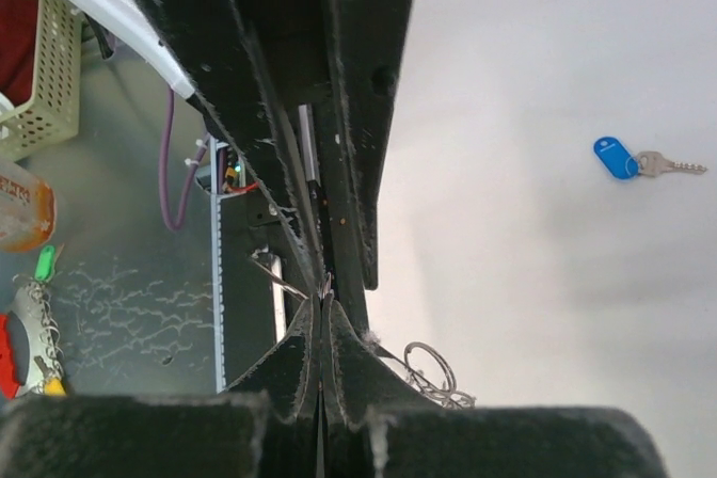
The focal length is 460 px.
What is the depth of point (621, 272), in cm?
39.2
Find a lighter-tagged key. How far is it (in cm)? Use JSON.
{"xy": [653, 163], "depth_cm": 41.0}
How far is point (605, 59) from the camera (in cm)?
45.6
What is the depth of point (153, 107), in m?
0.623
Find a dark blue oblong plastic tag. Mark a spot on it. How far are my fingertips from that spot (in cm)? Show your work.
Where the fingertips would meet: at (321, 307), depth: about 14.9 cm
Dark blue oblong plastic tag: at (616, 158), depth: about 41.7 cm
Forward = object depth - fingertip depth = 41.7 - 14.9 = 26.8 cm
Right of the fingertips: about 26.7 cm
Down from the fingertips: about -10.5 cm
Distance = sqrt(forward^2 + right^2 + down^2) = sqrt(26.8^2 + 26.7^2 + (-10.5)^2) = 39.3 cm
